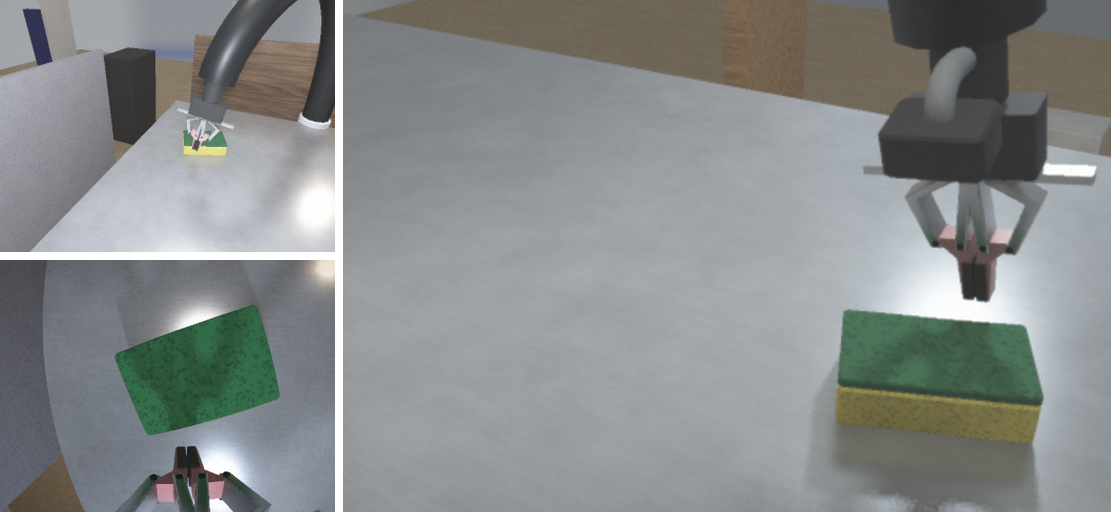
The camera is separated from the sponge at (201, 372) by 12.6 centimetres.
The nearer to the camera, of the spot at pixel (11, 344) and the spot at pixel (271, 265), is the spot at pixel (271, 265).
From the viewpoint of this photo, the spot at pixel (84, 395) is 19.0 centimetres away.
Measured from the camera, the spot at pixel (119, 293) is 15.2 centimetres away.
Comparing the spot at pixel (145, 407) and the spot at pixel (71, 365), the more distant object is the spot at pixel (71, 365).
Measured from the camera, the spot at pixel (241, 374) is 12.1 centimetres away.
The real-world distance between the spot at pixel (271, 265) and the spot at pixel (84, 395) is approximately 22.4 centimetres.
